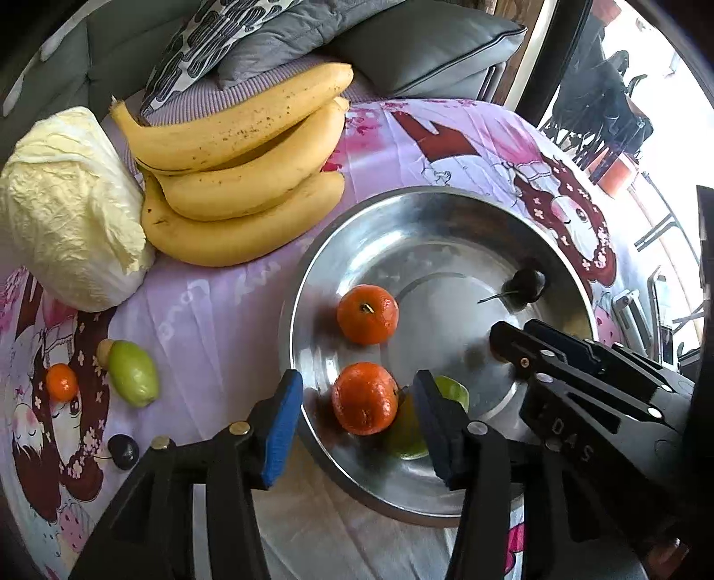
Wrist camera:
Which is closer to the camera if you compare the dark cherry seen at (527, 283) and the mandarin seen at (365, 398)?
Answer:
mandarin
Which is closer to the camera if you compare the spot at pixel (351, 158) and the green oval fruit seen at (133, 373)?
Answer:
green oval fruit seen at (133, 373)
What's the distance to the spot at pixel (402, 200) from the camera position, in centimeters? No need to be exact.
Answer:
19
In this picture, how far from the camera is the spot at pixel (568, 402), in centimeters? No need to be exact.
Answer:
7
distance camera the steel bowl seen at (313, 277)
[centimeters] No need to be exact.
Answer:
17
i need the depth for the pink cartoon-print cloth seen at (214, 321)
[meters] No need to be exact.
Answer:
0.18
